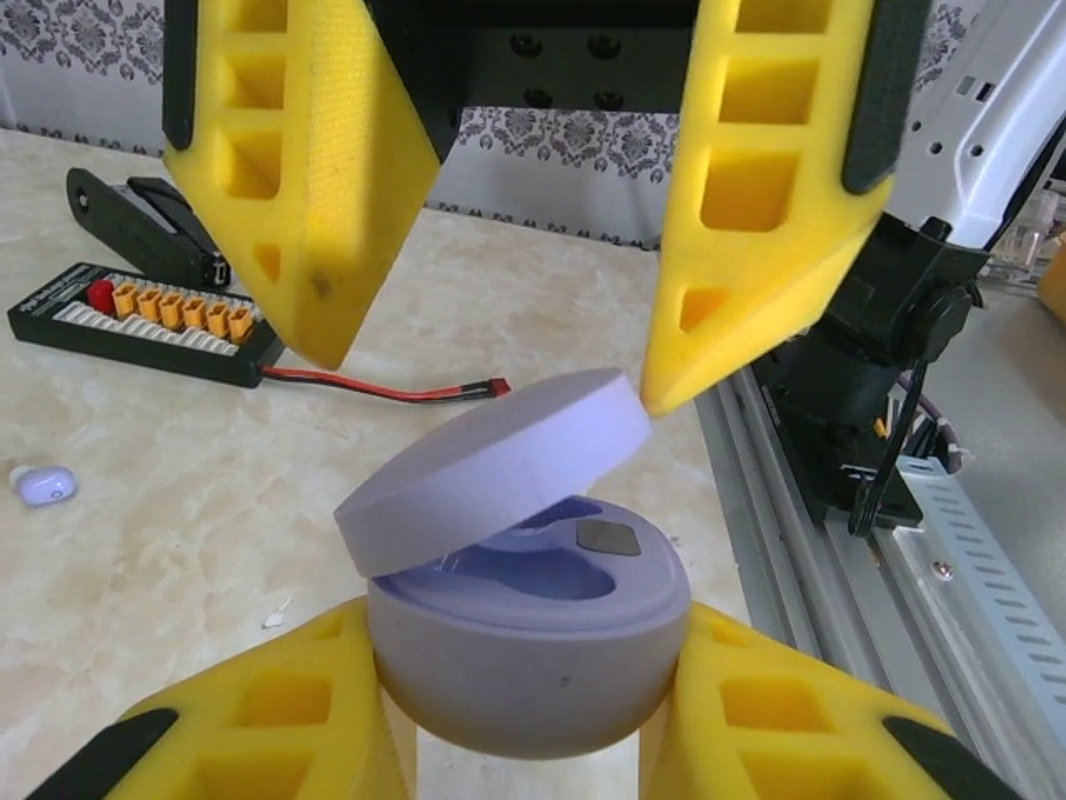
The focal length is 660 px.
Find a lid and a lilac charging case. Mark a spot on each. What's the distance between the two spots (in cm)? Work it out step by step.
Lid: at (502, 465), depth ≈ 6.5 cm
Lilac charging case: at (533, 640), depth ≈ 6.3 cm
Gap in the image plane ≈ 1.7 cm
Depth gap = 6.5 - 6.3 = 0.2 cm
Straight-line distance = sqrt(gap in the image plane^2 + depth gap^2) = sqrt(1.7^2 + 0.2^2) = 1.7 cm
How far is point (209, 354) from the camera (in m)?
0.37
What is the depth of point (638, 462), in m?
0.39
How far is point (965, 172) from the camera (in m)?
0.32
